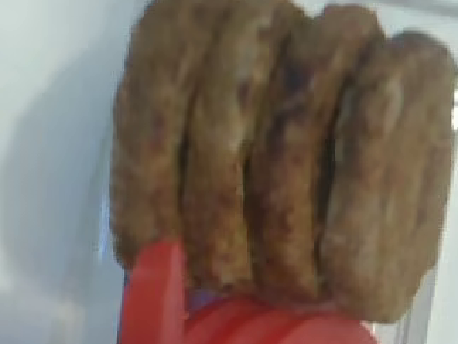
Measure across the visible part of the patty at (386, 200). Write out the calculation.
Real size ≈ 8.7 cm
Opposite edges: (372, 320), (408, 31)
Size in pixels = √((408 − 372)² + (320 − 31)²) = 291 px
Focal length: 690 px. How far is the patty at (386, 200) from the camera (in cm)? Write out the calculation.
Depth = focal length × real size / size in pixels = 690 × 8.7 / 291 = 20.6 cm
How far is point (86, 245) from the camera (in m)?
0.245
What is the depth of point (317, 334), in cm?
22.8
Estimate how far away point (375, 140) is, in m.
0.187
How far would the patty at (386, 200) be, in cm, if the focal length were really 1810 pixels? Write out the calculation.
Depth = focal length × real size / size in pixels = 1810 × 8.7 / 291 = 54.1 cm
